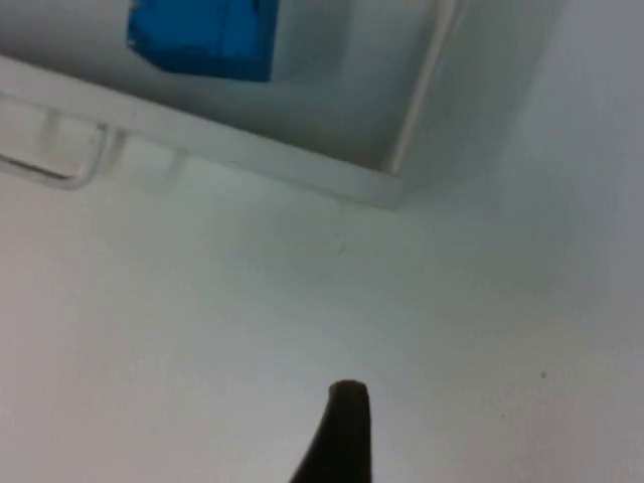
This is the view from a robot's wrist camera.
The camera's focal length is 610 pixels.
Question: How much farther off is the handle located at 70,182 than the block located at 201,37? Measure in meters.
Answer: 0.056

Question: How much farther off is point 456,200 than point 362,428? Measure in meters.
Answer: 0.197

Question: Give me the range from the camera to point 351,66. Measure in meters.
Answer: 0.295

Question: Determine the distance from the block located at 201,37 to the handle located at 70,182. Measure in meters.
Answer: 0.105

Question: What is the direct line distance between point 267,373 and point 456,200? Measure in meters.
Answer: 0.124

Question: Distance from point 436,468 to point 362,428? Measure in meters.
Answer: 0.217

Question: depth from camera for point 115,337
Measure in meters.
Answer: 0.298

